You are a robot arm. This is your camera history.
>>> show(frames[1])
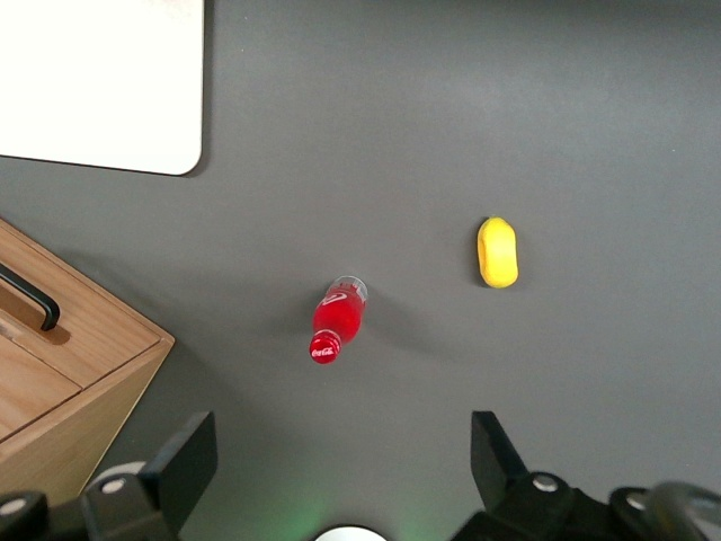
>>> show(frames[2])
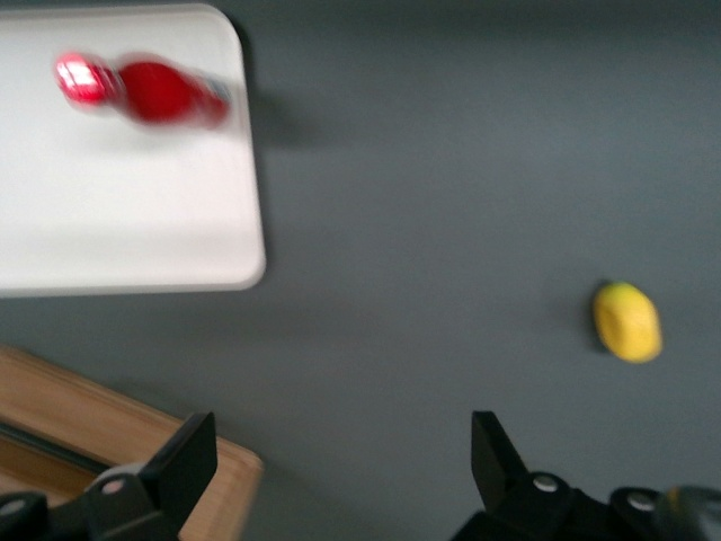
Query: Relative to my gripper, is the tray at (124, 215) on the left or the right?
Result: Left.
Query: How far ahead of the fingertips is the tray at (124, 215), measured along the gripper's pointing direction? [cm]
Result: Roughly 30.5 cm.
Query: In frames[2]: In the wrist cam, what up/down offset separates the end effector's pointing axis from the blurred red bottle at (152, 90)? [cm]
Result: Should be 15.7 cm up.
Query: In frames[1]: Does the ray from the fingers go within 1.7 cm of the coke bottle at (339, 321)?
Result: nope
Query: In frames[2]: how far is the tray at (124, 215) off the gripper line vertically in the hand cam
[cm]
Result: 7.2 cm up relative to the gripper axis.
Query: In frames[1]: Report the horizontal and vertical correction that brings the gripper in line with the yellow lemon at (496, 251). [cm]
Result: 15.8 cm to the right and 3.0 cm up, then it's aligned.
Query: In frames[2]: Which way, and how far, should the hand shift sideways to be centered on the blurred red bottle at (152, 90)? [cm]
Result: Just about 13.7 cm to the left.
